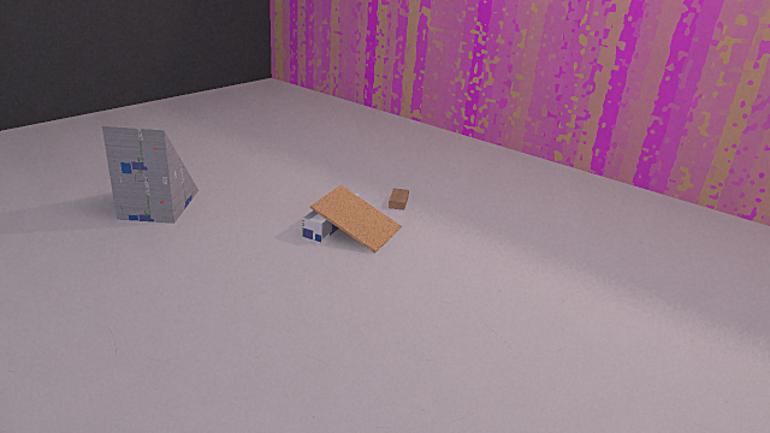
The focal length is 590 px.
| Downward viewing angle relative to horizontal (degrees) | 27 |
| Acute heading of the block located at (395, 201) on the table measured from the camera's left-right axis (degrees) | 81 |
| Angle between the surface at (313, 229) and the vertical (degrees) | 1 |
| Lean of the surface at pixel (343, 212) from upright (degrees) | 69 |
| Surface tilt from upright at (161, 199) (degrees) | 0 |
